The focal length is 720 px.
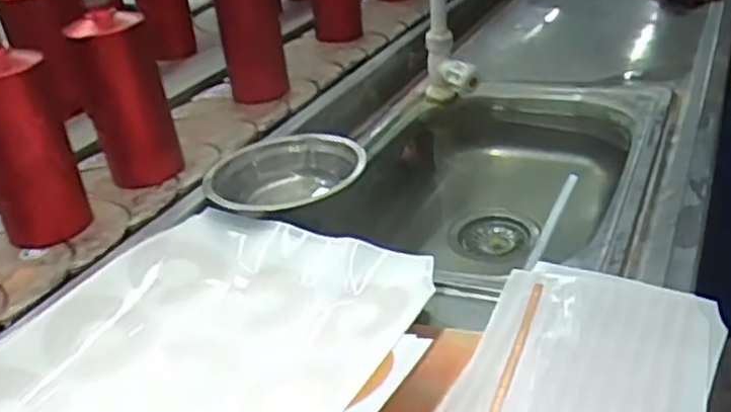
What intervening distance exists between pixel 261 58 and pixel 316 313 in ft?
1.752

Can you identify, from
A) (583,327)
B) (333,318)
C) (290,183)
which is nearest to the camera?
(583,327)

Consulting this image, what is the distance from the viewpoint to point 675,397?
18.00 inches

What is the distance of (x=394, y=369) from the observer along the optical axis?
0.485 metres

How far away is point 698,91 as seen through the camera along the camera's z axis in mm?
840

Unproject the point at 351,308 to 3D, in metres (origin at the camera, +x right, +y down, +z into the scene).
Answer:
(-0.011, 0.084, 0.588)

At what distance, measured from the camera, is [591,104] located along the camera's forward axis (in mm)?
941

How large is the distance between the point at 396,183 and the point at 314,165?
6.87 inches

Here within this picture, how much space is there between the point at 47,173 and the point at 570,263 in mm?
502

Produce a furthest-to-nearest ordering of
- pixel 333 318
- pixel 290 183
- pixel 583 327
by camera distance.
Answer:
pixel 290 183 → pixel 333 318 → pixel 583 327

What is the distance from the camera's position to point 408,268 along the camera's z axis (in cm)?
61.0

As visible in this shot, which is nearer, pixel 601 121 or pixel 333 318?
pixel 333 318

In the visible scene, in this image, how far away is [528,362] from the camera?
0.502m

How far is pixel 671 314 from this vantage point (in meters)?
0.536

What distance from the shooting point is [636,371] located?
0.484 m

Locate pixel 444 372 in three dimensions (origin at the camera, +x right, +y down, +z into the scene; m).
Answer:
(0.058, 0.122, 0.524)

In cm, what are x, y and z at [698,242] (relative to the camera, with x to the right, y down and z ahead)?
(28.6, 3.1, 60.7)

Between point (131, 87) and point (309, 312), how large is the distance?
348 millimetres

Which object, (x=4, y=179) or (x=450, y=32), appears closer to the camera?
(x=4, y=179)

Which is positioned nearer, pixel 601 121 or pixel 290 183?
pixel 290 183

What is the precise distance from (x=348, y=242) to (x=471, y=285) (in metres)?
0.121

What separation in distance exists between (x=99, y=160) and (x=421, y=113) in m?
0.443

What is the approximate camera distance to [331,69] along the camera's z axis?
3.998 feet
